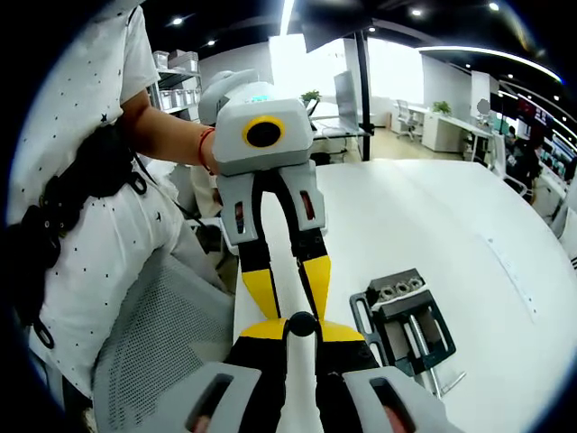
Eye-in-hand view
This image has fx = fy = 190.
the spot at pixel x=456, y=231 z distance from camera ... 33.8 centimetres
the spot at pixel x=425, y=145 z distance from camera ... 267.3 centimetres
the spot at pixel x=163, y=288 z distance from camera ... 20.5 centimetres
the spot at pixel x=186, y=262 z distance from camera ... 26.9 centimetres
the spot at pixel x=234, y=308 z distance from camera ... 28.8 centimetres
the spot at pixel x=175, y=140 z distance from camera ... 22.6 centimetres
